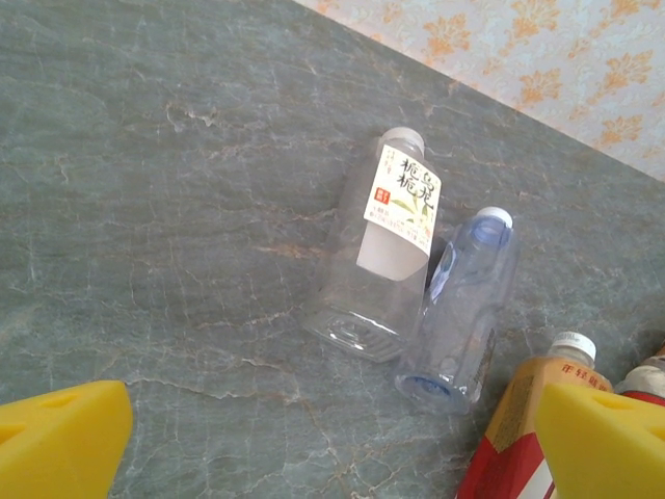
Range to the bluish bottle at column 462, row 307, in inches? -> approximately 10.7 inches
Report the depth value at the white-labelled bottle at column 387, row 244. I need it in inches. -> approximately 10.6 inches
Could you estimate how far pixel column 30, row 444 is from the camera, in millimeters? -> approximately 63 millimeters
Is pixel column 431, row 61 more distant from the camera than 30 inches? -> no
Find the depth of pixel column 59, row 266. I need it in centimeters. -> approximately 23.0 centimeters
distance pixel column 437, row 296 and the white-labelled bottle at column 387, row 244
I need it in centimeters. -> approximately 5.5 centimeters
